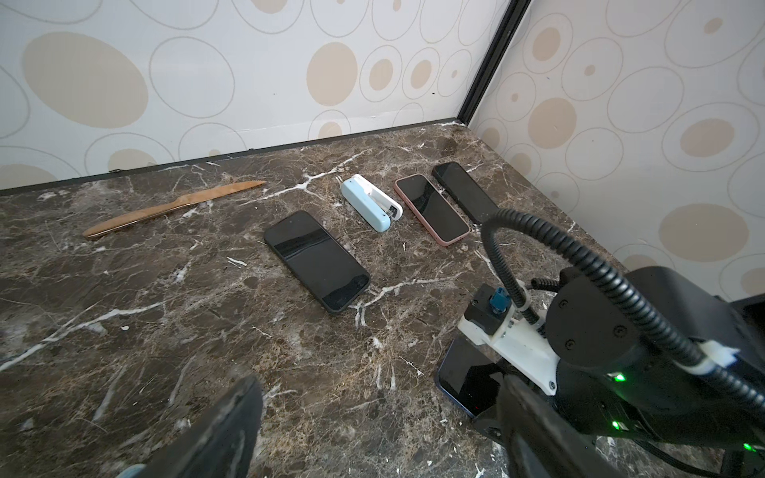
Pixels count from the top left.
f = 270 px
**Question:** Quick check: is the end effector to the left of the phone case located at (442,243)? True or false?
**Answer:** True.

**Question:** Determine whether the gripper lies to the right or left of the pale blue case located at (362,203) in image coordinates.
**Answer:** Right.

